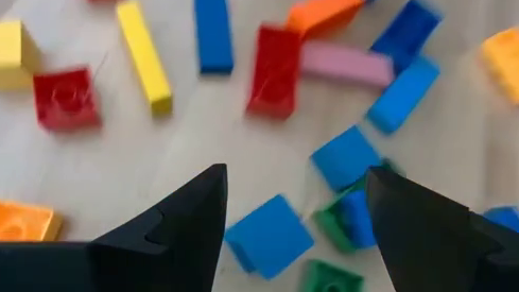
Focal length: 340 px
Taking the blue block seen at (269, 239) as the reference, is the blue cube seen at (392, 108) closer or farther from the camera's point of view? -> farther
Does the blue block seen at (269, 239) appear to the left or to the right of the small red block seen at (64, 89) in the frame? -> right
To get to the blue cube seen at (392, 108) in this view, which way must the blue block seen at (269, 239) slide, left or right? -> right
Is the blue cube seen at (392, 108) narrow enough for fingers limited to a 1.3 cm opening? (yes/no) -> No.
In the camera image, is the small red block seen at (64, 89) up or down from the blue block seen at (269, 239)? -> up
